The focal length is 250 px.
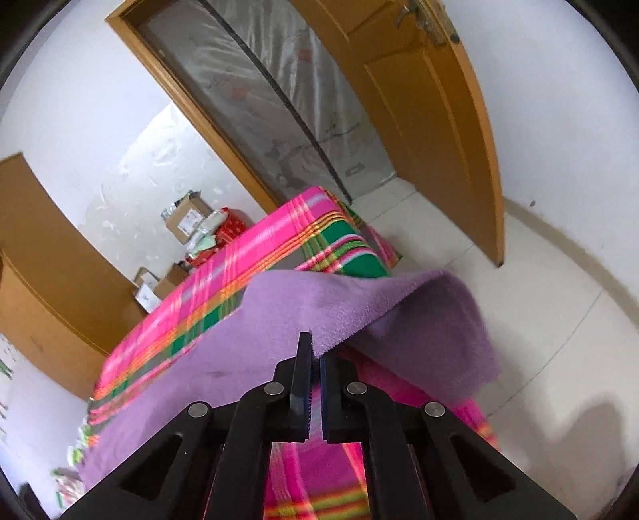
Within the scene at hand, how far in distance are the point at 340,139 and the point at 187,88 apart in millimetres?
977

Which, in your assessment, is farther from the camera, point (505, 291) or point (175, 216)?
point (175, 216)

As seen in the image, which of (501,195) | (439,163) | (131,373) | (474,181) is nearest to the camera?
(131,373)

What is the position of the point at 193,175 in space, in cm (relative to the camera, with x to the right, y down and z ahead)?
(-62.1, -48.8, 103.6)

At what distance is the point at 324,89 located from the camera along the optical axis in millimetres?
1166

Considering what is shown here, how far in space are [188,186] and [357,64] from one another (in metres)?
1.03

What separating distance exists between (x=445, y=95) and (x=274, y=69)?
3.406ft

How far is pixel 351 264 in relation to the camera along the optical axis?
0.718 ft

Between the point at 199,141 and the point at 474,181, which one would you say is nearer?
the point at 474,181

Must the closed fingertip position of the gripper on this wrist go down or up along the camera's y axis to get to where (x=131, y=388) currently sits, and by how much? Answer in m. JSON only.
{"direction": "down", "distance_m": 0.162}

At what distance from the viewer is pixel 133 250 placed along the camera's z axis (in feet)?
3.73

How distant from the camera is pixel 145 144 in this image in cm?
85.5

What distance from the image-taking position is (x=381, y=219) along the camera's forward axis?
1410mm

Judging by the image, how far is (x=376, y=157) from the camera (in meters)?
1.51

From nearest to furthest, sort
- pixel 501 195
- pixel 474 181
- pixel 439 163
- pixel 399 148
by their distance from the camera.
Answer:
1. pixel 501 195
2. pixel 474 181
3. pixel 439 163
4. pixel 399 148

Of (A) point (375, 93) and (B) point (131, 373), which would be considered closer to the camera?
(B) point (131, 373)

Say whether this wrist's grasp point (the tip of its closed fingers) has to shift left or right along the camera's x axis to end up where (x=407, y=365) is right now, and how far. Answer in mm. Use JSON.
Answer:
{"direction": "right", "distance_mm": 52}

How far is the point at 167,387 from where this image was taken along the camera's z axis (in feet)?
0.67

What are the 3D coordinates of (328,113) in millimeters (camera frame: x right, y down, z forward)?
(61, -977, 1267)

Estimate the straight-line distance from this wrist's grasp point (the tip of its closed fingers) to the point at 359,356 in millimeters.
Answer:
40

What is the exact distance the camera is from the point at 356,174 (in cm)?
155.4

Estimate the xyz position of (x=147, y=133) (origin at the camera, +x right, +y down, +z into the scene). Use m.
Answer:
(-0.825, -0.679, 0.828)

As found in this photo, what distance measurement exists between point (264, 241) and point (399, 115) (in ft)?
3.21

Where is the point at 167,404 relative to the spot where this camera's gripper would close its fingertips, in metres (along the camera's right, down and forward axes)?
(-0.152, 0.092, 0.057)

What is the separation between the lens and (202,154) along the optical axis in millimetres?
992

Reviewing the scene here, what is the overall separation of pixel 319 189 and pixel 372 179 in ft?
4.55

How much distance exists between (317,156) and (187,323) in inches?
54.22
